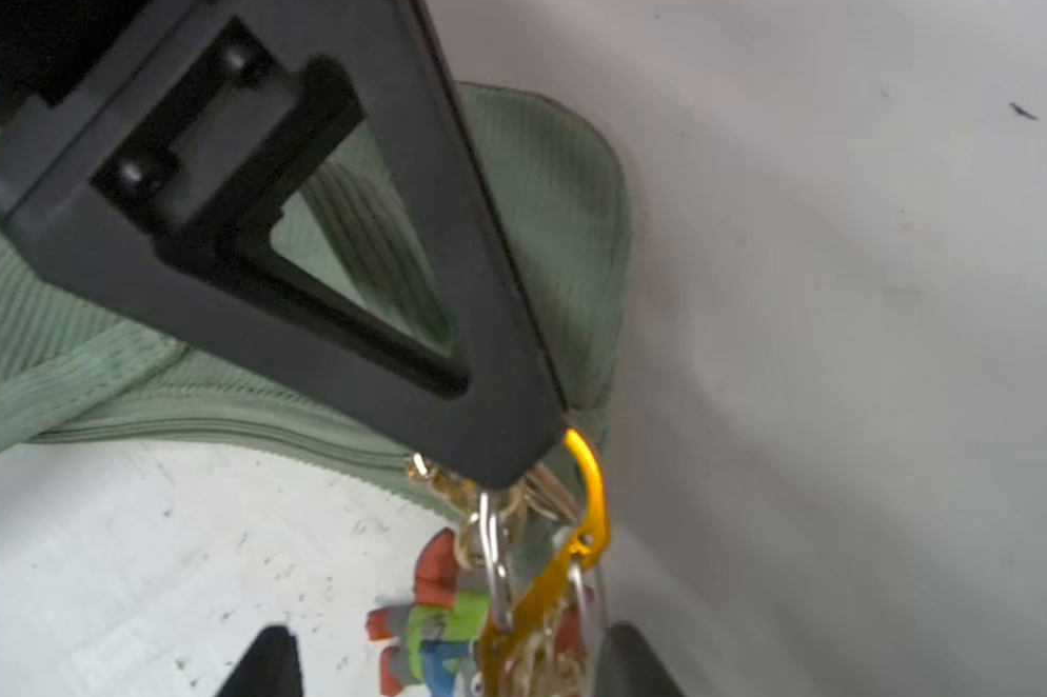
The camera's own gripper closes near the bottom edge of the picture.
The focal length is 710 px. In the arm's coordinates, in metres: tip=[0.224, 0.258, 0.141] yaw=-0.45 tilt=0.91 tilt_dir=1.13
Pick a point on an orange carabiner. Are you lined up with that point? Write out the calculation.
Orange carabiner: at (579, 541)
Going straight down, the gripper lands at: (451, 641)
Error right in the image ~ 0.021 m
Error up in the image ~ 0.016 m
Image right, in the arm's axes = (cos(yaw), sin(yaw)) = (cos(-0.45), sin(-0.45)) = (0.900, -0.435)
Image up, in the arm's axes = (-sin(yaw), cos(yaw)) = (0.435, 0.900)
Move = error right * image right + error up * image up = 0.021 * (0.900, -0.435) + 0.016 * (0.435, 0.900) = (0.026, 0.005) m
Target = tip + move = (0.224, 0.258) + (0.026, 0.005) = (0.250, 0.263) m
Distance to move = sqrt(0.026**2 + 0.005**2) = 0.026 m
Lined up (within 0.02 m)? 0.026 >= 0.02, so no
